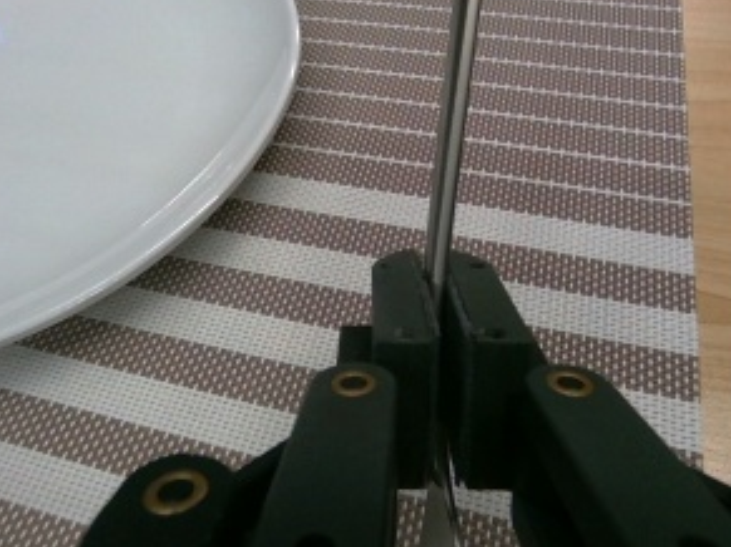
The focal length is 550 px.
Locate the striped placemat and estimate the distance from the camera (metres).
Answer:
(553, 154), 0.160 metres

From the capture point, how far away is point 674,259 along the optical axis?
13.9 centimetres

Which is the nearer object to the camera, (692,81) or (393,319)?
(393,319)

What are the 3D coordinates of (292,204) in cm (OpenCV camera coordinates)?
(-2.1, -2.0, 15.9)

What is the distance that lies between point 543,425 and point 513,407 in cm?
1.1

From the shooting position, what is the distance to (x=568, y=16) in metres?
0.191

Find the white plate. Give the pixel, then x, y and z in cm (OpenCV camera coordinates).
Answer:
(38, 126), at (-10.7, -4.8, 18.1)

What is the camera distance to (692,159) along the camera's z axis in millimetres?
155

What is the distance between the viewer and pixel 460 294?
0.088 m

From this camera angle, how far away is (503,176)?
0.516 feet

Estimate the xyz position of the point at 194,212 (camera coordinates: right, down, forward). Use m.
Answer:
(-0.042, -0.015, 0.137)

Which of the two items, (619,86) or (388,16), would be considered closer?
(619,86)

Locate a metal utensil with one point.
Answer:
(453, 116)

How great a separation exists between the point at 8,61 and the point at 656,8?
9.21 inches

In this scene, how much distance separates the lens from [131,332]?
143 mm

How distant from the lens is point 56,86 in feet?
0.623

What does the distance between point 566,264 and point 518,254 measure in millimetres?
12

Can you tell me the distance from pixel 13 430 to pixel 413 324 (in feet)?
0.358

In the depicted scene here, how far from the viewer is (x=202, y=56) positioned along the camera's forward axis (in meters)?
0.189

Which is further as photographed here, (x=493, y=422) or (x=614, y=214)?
(x=614, y=214)
